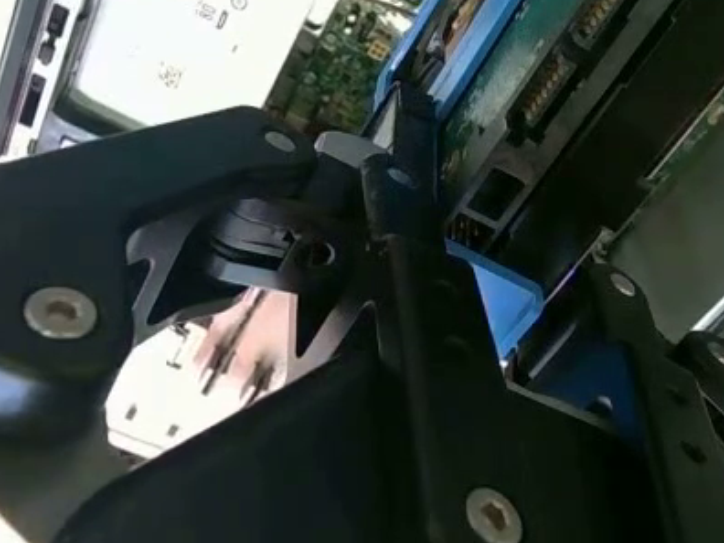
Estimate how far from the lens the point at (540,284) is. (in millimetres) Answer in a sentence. That's 131 mm.
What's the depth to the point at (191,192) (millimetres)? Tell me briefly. Looks like 97 mm.
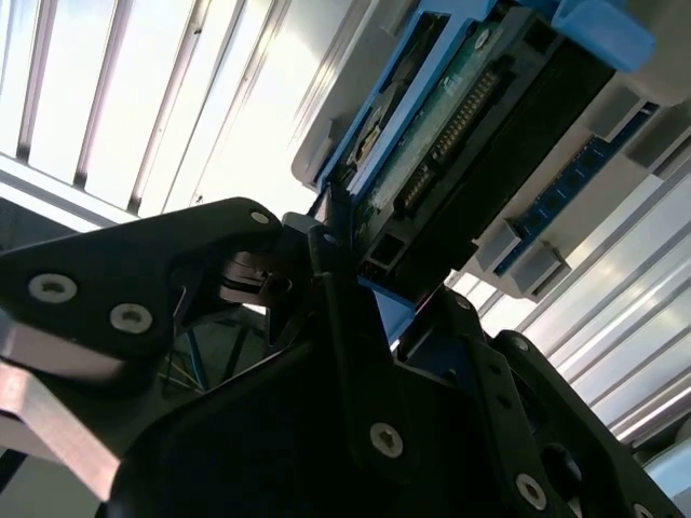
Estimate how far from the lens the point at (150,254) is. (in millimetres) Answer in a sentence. That's 84 mm.
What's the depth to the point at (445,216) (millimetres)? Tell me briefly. Looks like 108 mm.
